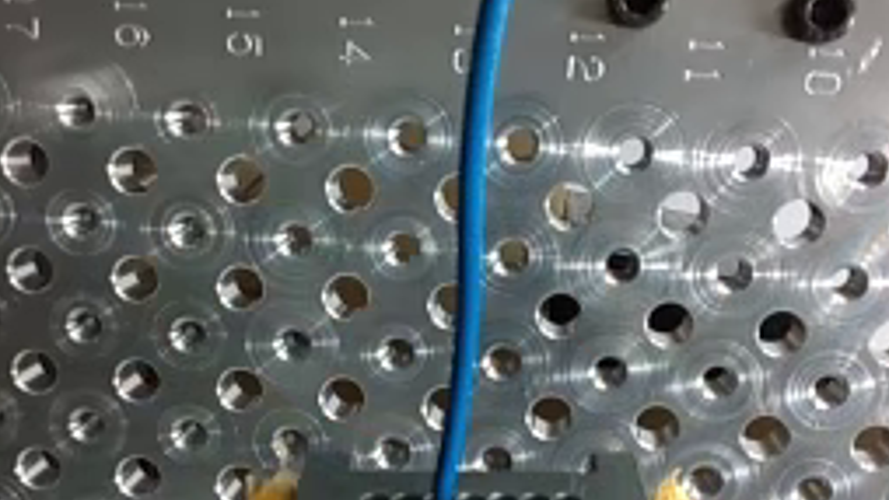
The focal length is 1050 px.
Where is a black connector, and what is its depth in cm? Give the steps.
Position in the image: (820, 12)
Edge pixels: (782, 13), (855, 13)
Size in the image = 855 − 782 = 73 px
Physical size ≈ 1.2 cm
Depth = focal length × physical size / size in the image = 1050 × 1.2 / 73 = 17.3 cm
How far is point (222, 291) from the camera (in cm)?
19.8
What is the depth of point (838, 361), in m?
0.193
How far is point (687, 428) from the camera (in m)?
0.198
